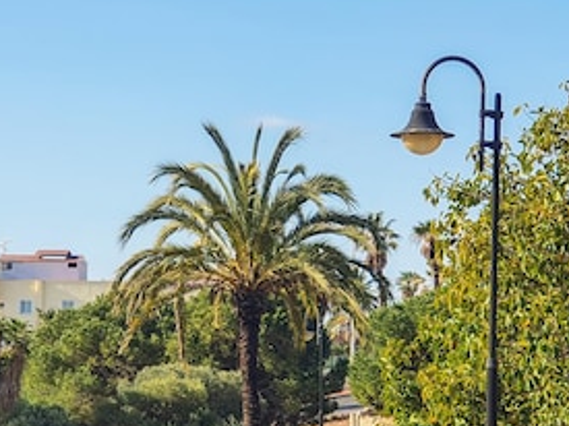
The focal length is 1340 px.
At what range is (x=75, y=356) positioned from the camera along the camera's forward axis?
1793 inches

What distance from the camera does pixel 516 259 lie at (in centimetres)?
1930

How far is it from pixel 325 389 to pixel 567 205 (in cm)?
3943

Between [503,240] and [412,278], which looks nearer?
[503,240]

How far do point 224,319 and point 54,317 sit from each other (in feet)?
24.2

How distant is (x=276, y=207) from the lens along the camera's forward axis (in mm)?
24736

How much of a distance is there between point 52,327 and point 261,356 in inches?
316

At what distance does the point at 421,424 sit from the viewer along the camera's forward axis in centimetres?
2272

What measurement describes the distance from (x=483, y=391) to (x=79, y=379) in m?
23.9

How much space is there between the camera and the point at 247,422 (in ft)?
84.9

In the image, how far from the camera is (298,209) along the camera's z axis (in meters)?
25.1

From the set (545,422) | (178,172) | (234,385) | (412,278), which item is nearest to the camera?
(545,422)

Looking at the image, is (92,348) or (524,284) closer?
(524,284)

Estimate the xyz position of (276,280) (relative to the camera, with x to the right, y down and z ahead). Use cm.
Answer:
(-16, 127, 2523)

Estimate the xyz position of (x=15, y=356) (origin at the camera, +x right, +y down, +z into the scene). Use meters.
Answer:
(-6.98, 3.73, 34.22)

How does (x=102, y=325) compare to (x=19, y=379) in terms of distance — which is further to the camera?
(x=102, y=325)

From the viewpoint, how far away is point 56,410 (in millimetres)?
39596

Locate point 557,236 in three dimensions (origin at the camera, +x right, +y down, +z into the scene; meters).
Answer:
(3.84, 0.34, 19.07)

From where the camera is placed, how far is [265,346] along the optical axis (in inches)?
1988

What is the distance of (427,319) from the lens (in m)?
21.8

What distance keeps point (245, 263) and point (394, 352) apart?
330 cm

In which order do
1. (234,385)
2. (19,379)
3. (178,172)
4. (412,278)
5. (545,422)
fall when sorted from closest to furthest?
1. (545,422)
2. (178,172)
3. (19,379)
4. (234,385)
5. (412,278)

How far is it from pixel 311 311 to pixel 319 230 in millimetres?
1722
